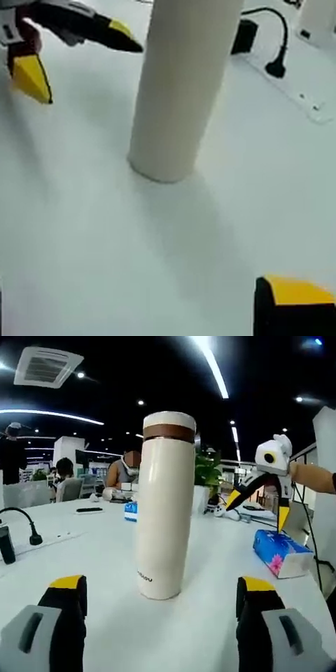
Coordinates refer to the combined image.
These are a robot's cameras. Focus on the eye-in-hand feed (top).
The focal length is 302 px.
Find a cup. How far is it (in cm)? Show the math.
Pixel: (182, 54)
Edges: (145, 41), (229, 56)
Apparent span = √((229 - 145)² + (56 - 41)²) = 85 px
Physical span ≈ 6.0 cm
Distance = focal length · physical span / apparent span = 302 · 6.0 / 85 = 21.3 cm
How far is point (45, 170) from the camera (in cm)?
27.4
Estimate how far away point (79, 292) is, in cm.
19.8
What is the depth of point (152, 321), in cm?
18.9
